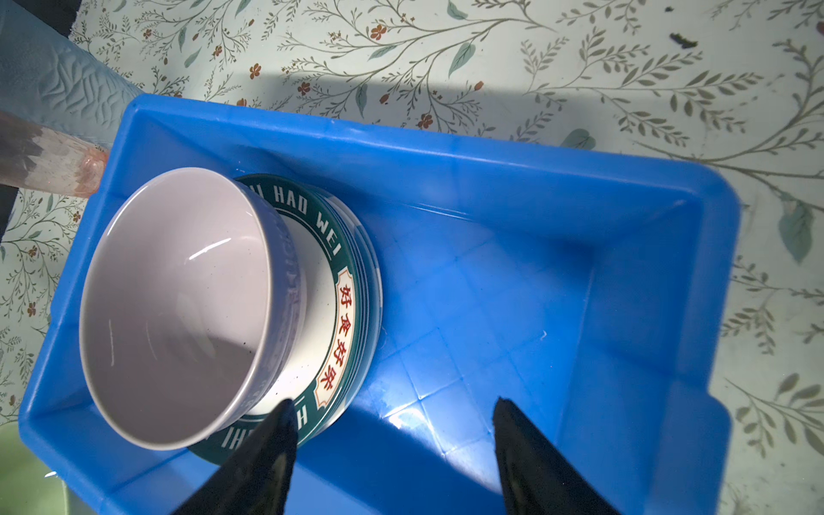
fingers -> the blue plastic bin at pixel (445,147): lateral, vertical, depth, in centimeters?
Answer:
right: 2.6, then up: 6.6, then forward: 8.5
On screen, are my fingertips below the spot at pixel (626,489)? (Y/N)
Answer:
N
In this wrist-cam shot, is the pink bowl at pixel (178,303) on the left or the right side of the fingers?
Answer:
left
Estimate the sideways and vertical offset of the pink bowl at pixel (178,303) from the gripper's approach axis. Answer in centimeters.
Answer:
left: 16.6, then down: 4.7
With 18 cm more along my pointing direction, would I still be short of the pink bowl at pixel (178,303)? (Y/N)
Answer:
N
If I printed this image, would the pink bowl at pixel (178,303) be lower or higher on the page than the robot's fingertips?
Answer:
higher
